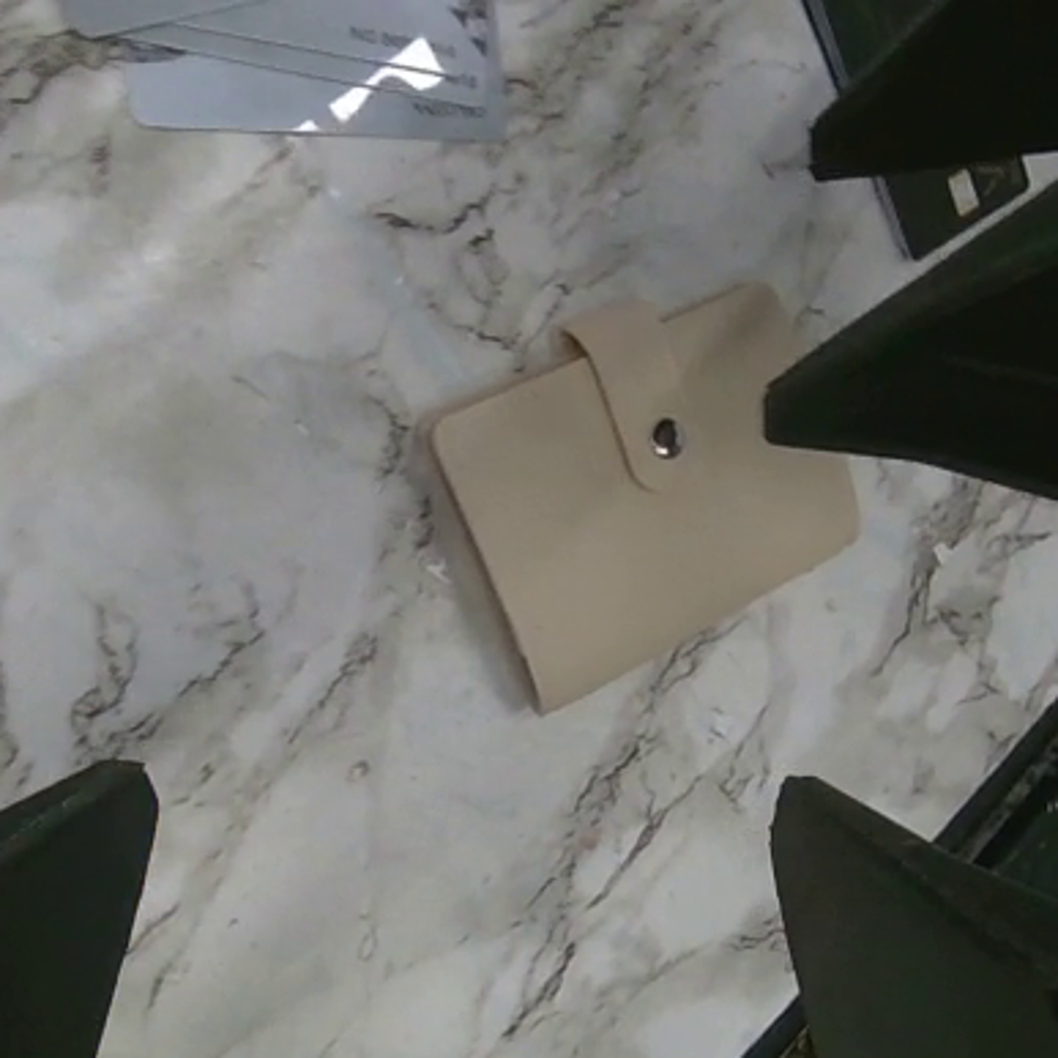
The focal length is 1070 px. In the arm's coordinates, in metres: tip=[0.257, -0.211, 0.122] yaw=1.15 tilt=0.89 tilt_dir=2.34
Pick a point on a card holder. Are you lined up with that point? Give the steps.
Card holder: pixel (632, 512)
Where the gripper would land if it went straight down: (275, 719)
Offset right in the picture ≈ 0.086 m
Offset up in the picture ≈ 0.048 m
Picture right, in the arm's axes = (cos(yaw), sin(yaw)) = (cos(1.15), sin(1.15)) = (0.408, 0.913)
Picture up, in the arm's axes = (-sin(yaw), cos(yaw)) = (-0.913, 0.408)
Move = offset right × picture right + offset up × picture up = 0.086 × (0.408, 0.913) + 0.048 × (-0.913, 0.408) = (-0.009, 0.098) m
New position = tip + move = (0.257, -0.211) + (-0.009, 0.098) = (0.248, -0.113) m
Distance to move = √((-0.009)² + 0.098²) = 0.098 m
Lined up (within 0.02 m)? 0.098 ≥ 0.02, so no
